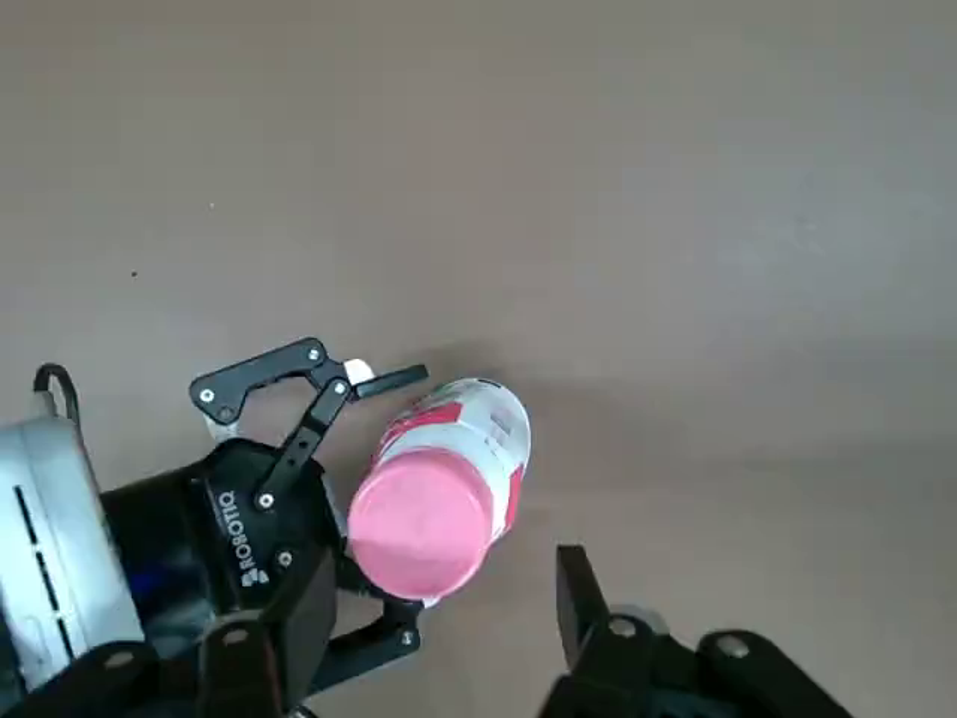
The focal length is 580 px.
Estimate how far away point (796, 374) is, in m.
0.341
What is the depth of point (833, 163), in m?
0.336
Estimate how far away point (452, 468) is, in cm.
16.1
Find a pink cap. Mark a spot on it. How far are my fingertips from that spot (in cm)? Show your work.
Where the fingertips would meet: pixel (448, 564), depth ~ 15.6 cm
Pink cap: pixel (420, 515), depth ~ 15.8 cm
Ahead = object depth - fingertip depth = 15.8 - 15.6 = 0.2 cm
Right of the fingertips ~ -0.8 cm
Down from the fingertips ~ -1.3 cm
Total distance = sqrt(ahead**2 + right**2 + down**2) = sqrt(0.2**2 + (-0.8)**2 + (-1.3)**2) = 1.5 cm
